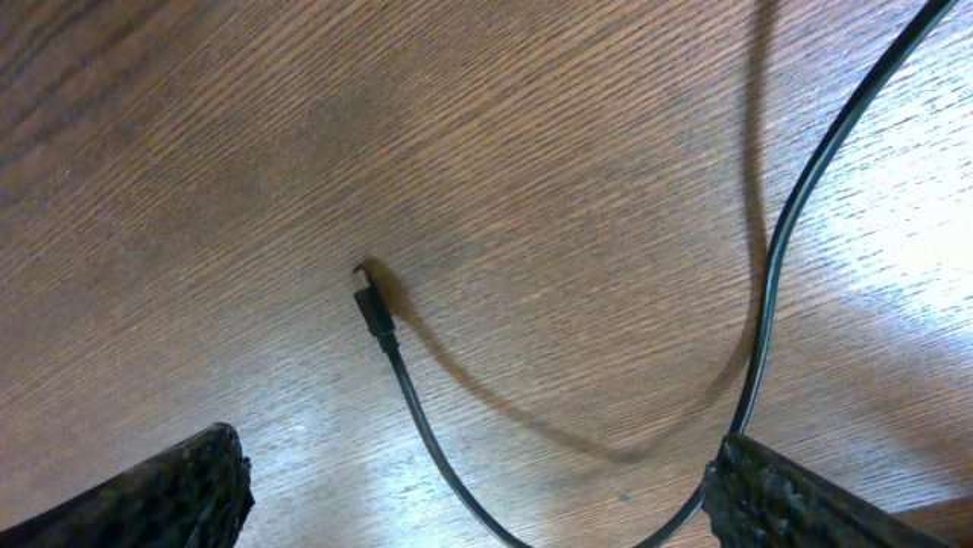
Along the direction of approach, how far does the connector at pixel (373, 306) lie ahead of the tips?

Approximately 3.4in.

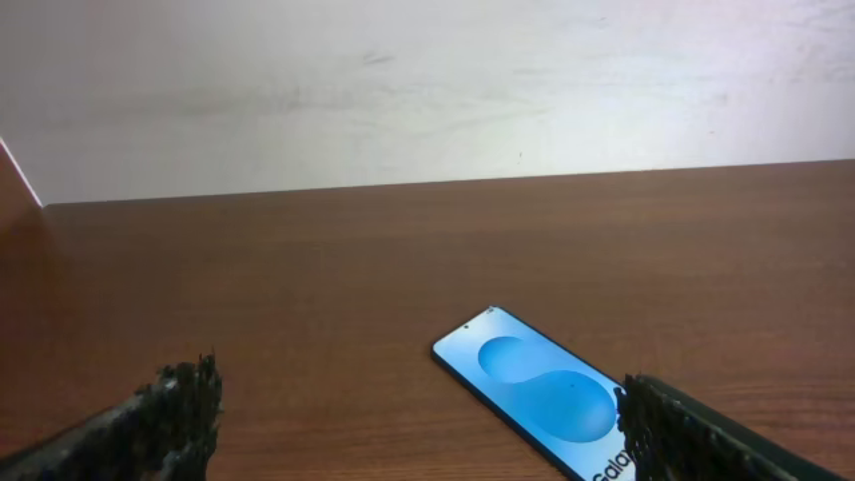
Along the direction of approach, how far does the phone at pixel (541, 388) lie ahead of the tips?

Approximately 5.9in.

